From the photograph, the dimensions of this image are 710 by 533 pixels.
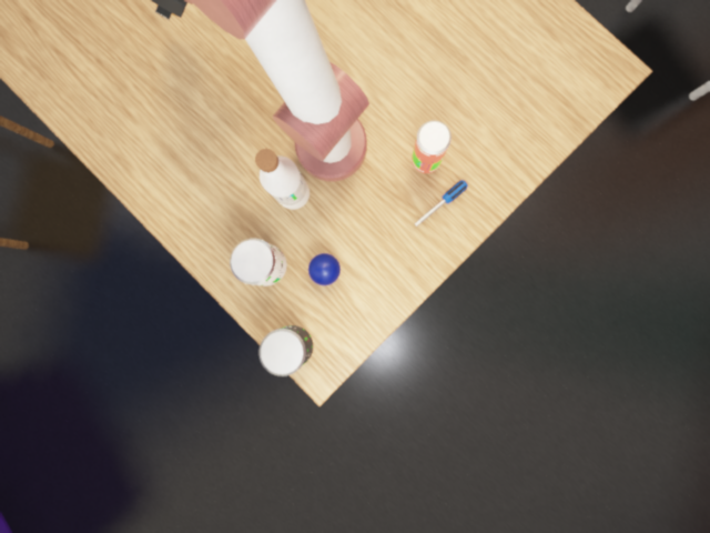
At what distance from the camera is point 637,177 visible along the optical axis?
180.7cm

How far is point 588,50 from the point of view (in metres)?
0.937

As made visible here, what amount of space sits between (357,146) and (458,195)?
198mm

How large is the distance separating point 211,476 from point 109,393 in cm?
46.4

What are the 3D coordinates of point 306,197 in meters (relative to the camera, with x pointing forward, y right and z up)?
(0.924, -0.085, 0.122)

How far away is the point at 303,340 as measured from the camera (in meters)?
0.832

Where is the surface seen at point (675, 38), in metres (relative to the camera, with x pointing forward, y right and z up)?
(1.829, 1.118, 0.796)

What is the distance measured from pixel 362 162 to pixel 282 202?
0.531 ft

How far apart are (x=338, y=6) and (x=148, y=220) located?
0.526 meters

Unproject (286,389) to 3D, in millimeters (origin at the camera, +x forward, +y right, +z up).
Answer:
(1817, -237, -425)

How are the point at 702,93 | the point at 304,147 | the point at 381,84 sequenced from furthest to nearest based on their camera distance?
1. the point at 702,93
2. the point at 381,84
3. the point at 304,147

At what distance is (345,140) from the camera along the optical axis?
2.750 ft

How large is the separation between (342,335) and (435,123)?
1.284ft

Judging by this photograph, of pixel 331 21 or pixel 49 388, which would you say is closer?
pixel 331 21

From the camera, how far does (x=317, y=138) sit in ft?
2.377

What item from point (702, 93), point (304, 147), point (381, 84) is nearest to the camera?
point (304, 147)

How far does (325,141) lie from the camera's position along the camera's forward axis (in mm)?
735

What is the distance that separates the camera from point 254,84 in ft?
3.151

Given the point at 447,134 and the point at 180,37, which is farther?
the point at 180,37

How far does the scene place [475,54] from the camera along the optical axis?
946mm

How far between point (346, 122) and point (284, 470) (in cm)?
141.1

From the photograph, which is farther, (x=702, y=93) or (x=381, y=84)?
(x=702, y=93)

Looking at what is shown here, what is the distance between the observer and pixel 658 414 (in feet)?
5.768
